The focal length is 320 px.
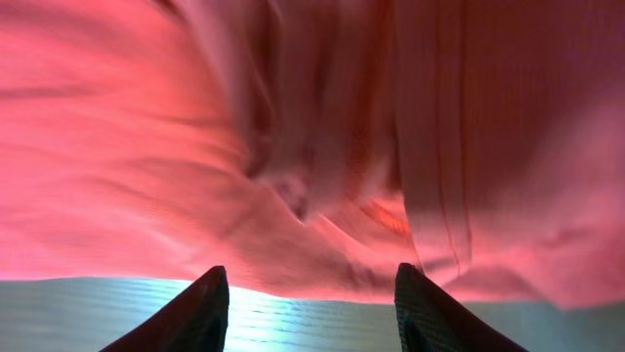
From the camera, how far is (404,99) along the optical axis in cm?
11.2

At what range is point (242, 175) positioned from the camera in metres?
0.125

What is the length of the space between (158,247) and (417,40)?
0.436ft

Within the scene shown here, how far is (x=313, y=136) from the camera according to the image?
0.118m

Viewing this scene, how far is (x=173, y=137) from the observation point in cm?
11.7

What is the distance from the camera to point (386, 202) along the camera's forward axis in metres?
0.131

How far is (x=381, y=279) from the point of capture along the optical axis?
0.151 metres

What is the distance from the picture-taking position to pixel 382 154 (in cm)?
12.1

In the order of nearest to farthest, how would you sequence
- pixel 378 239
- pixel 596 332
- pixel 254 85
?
pixel 254 85
pixel 378 239
pixel 596 332

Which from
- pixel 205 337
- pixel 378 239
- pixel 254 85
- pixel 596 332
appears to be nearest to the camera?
pixel 205 337

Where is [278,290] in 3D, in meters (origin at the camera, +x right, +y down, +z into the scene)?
(-0.015, 0.055, 0.150)

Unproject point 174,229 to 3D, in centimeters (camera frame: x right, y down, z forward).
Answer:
(-5.6, 2.3, 13.1)

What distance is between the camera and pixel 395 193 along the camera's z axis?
0.128 metres

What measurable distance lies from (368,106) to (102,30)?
8.9 centimetres

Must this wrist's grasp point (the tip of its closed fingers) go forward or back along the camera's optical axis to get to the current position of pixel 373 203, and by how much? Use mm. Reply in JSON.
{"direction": "forward", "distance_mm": 37}

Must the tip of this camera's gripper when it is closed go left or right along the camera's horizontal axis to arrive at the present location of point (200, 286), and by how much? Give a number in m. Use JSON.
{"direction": "left", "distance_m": 0.027}

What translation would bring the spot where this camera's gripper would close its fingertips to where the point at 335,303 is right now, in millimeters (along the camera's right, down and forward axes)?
(14, 35, 75)

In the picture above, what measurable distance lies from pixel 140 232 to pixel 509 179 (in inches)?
6.02

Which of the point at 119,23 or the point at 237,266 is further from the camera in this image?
the point at 237,266

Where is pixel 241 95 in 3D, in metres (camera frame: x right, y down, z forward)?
(-0.024, -0.028, 0.111)

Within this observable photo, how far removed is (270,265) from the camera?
0.143m

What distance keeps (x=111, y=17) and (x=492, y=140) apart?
0.136 metres

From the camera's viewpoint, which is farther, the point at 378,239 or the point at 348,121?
the point at 378,239

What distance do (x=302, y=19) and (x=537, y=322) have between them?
0.701ft

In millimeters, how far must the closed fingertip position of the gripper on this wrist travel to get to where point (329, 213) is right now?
44

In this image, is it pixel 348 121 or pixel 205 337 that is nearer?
pixel 205 337

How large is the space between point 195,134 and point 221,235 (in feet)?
0.143
